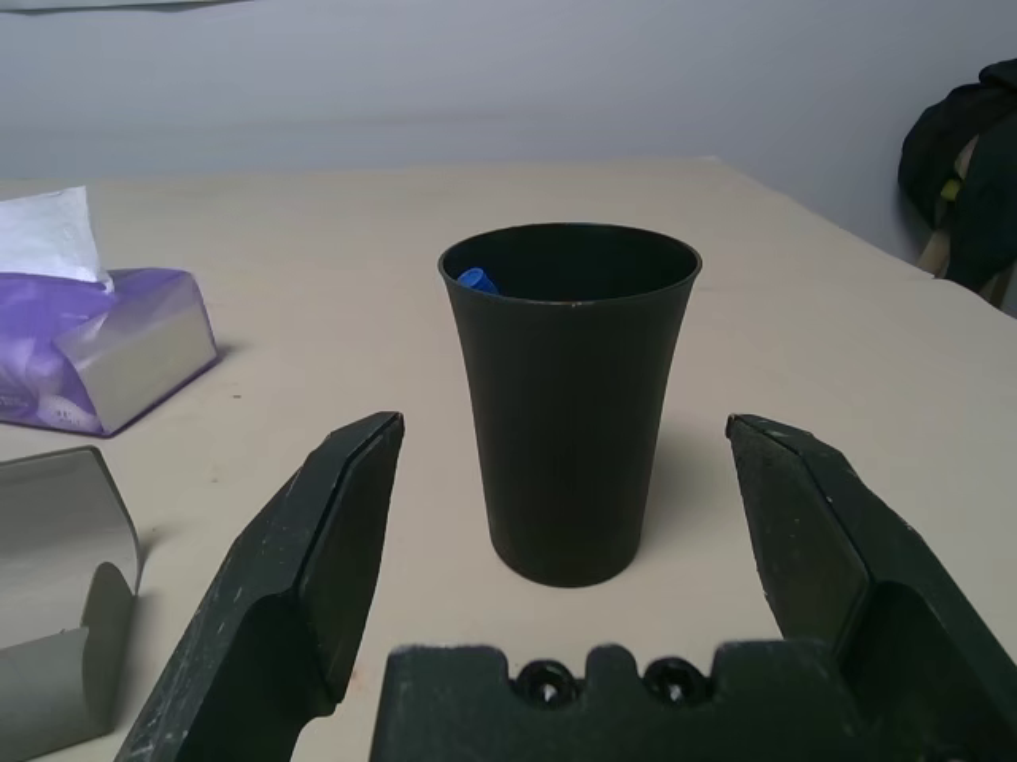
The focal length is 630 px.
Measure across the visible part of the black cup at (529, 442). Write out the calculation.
Real span ~ 13.0 cm
Endpoints: (503, 561), (578, 225)
Apparent span = sqrt((578 - 503)**2 + (561 - 225)**2) = 344 px
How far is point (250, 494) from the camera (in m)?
0.28
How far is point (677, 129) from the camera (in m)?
1.34
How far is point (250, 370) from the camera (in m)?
0.40
